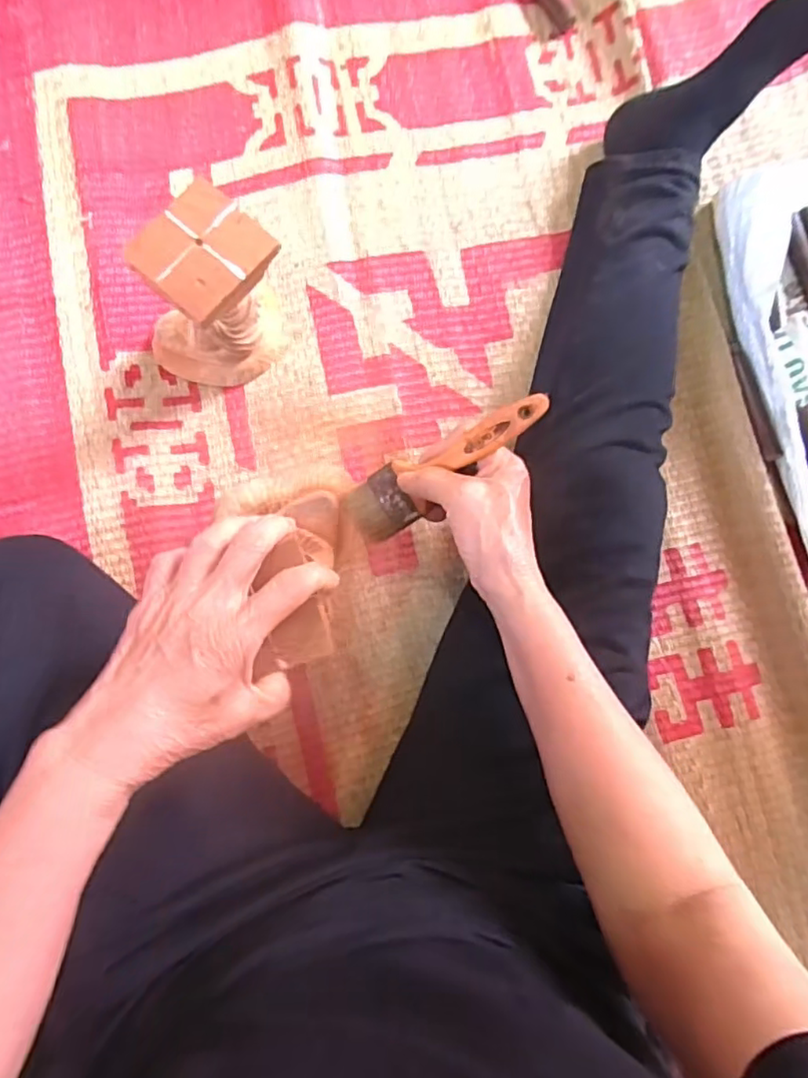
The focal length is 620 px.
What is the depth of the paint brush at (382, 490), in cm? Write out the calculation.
Edges: (351, 526), (547, 395)
Real size across the line of sight: about 16.6 cm
Size in the image = sqrt((547 - 351)^2 + (526 - 395)^2) = 236 px
Distance from the camera = focal length * real size / size in the image = 620 * 16.6 / 236 = 43.6 cm
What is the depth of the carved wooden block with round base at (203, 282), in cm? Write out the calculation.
Edges: (202, 177), (202, 385)
Real size across the line of sight: about 16.4 cm
Size in the image = 385 - 177 = 208 px
Distance from the camera = focal length * real size / size in the image = 620 * 16.4 / 208 = 48.9 cm
